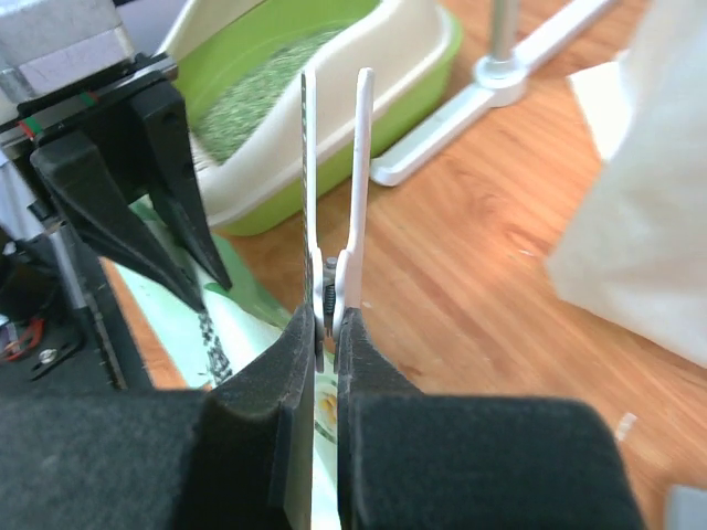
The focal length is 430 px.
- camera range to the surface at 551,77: 18.7 inches
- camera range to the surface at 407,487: 1.1 inches
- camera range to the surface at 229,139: 20.2 inches
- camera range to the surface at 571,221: 11.1 inches
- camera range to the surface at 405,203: 17.5 inches
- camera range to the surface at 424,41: 15.9 inches
